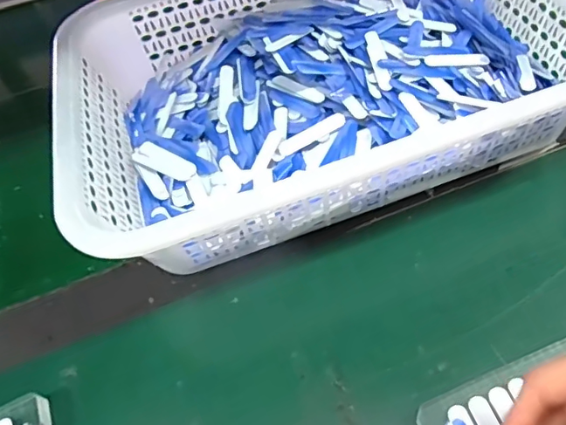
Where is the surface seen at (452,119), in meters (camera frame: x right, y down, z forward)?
(0.116, -0.064, 0.337)

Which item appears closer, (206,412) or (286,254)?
(206,412)

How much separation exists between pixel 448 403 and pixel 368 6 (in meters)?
0.317

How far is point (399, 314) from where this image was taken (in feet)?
1.001

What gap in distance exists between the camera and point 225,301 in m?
0.334

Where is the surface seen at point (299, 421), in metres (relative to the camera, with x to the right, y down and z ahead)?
(0.010, 0.115, 0.285)

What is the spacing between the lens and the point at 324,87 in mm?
381

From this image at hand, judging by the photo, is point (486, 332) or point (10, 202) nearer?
point (486, 332)

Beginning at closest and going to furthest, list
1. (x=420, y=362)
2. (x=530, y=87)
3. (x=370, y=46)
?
(x=420, y=362), (x=530, y=87), (x=370, y=46)

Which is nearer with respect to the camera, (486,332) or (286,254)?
(486,332)

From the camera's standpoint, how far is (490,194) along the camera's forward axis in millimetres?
341

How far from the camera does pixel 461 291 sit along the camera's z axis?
305 millimetres

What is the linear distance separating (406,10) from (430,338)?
0.885ft

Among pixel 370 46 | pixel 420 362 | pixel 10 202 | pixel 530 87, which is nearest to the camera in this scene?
pixel 420 362

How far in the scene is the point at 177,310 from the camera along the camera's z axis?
0.338m

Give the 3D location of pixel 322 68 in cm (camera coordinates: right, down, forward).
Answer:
(3.1, -10.9, 38.4)

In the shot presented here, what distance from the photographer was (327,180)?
327mm

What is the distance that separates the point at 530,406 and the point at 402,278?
0.124 metres

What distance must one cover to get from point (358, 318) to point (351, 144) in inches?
4.64

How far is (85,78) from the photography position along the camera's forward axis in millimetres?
394

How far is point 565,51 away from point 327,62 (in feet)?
0.574

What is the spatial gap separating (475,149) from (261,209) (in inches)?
5.55

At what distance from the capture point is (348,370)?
0.292 metres
